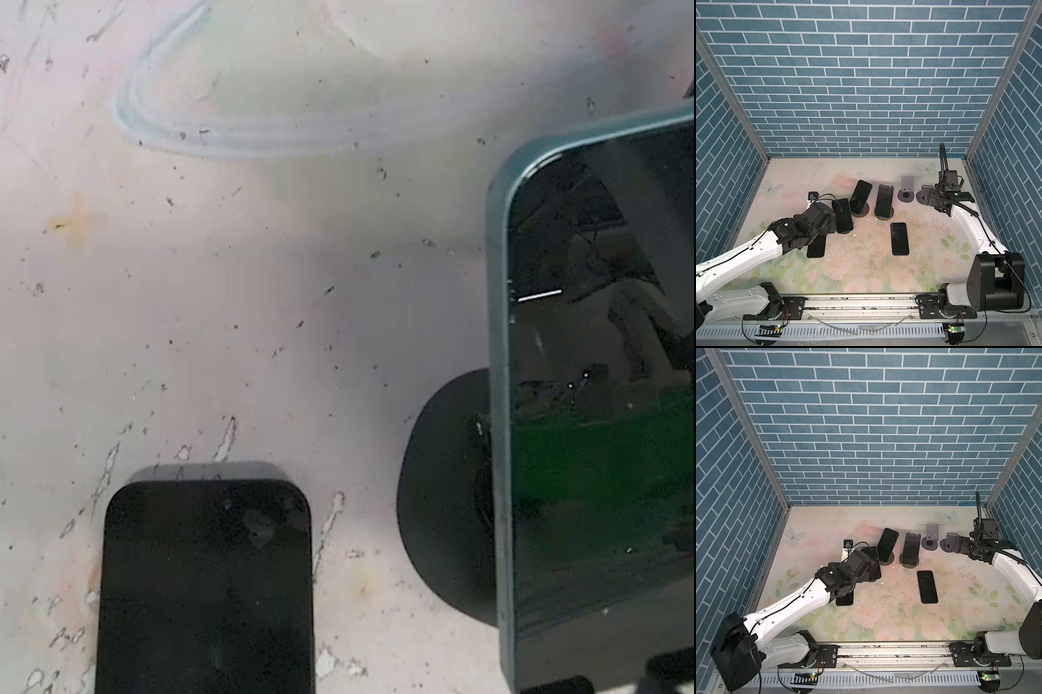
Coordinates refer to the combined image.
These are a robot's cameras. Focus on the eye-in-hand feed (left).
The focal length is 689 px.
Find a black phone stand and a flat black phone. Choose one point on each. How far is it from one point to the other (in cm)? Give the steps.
Black phone stand: at (449, 503), depth ≈ 24.2 cm
Flat black phone: at (206, 655), depth ≈ 22.5 cm
Difference in the image plane ≈ 9.3 cm
Depth difference = 24.2 - 22.5 = 1.7 cm
Straight-line distance = √(difference in the image plane² + depth difference²) = √(9.3² + 1.7²) = 9.5 cm
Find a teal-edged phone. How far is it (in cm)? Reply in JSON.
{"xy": [673, 389], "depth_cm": 14.4}
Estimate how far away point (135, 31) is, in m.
0.315
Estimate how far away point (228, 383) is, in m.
0.262
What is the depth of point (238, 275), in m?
0.275
